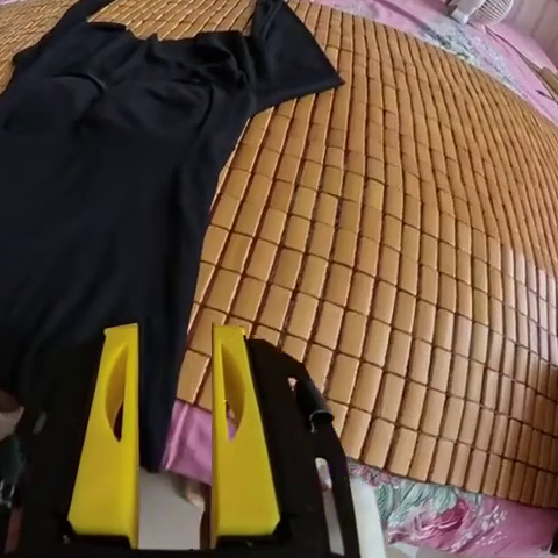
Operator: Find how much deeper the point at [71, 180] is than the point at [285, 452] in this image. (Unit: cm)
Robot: 23.6 cm
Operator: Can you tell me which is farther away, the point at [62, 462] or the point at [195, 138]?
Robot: the point at [195, 138]
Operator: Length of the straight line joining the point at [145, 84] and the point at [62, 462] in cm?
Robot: 47.8 cm
